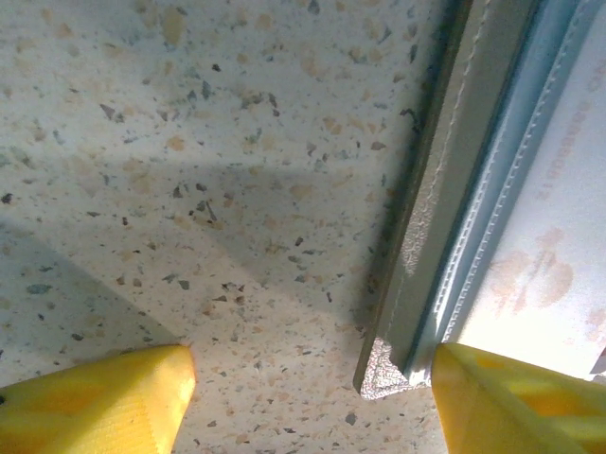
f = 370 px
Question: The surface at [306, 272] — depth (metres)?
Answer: 0.086

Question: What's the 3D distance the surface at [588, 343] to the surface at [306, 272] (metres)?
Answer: 0.081

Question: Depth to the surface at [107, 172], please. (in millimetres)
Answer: 69

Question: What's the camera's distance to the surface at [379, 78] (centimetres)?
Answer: 7.1

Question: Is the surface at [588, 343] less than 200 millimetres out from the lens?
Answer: yes

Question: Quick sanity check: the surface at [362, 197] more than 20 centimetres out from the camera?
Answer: no

